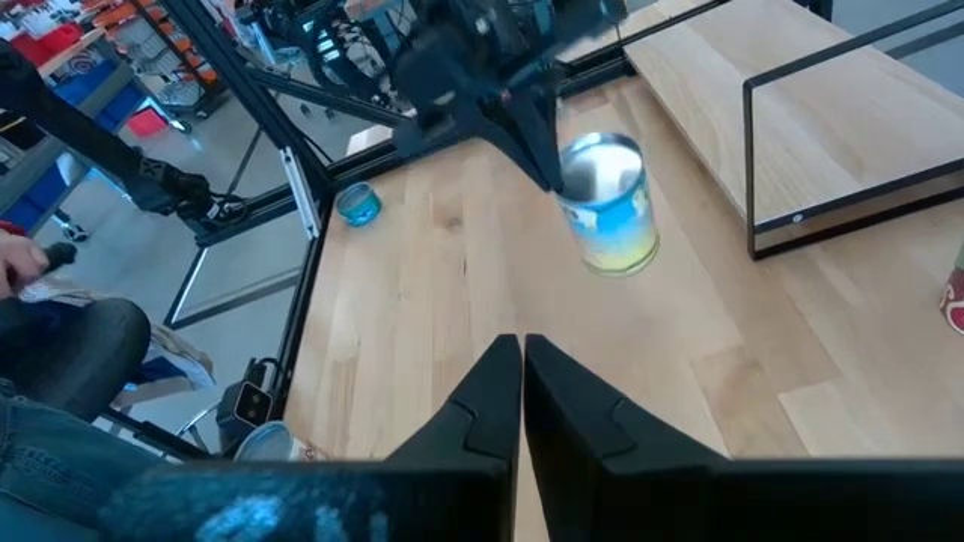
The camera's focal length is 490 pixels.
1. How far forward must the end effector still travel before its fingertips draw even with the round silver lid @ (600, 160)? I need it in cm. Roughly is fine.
27 cm.
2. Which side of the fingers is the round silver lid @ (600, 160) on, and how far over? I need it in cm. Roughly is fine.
Right: 8 cm.
